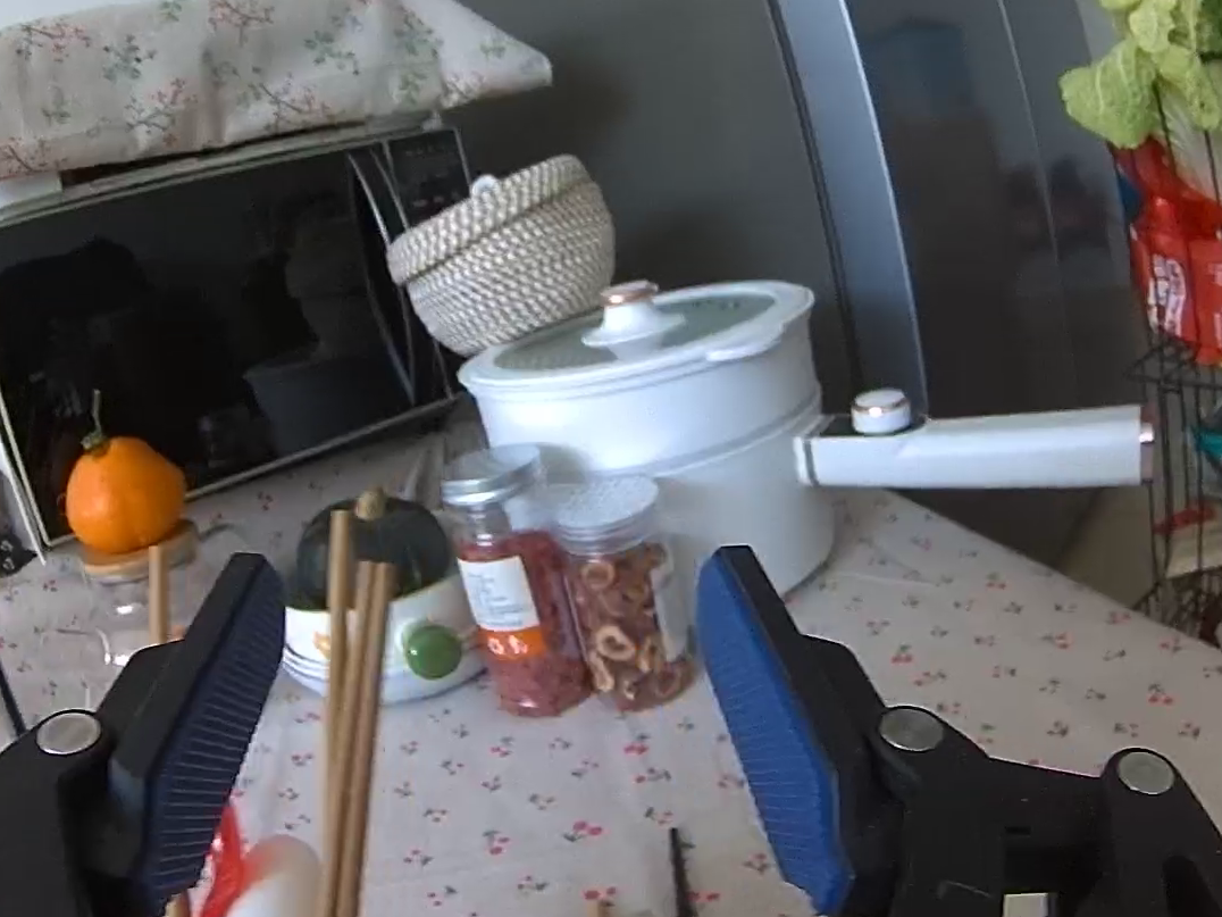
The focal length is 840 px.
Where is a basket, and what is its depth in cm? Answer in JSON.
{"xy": [516, 260], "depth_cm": 56.9}
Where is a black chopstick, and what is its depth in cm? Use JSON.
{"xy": [679, 881], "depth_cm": 28.2}
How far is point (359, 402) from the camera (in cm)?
70.9
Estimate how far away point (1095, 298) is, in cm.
101.3
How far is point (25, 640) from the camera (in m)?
0.560
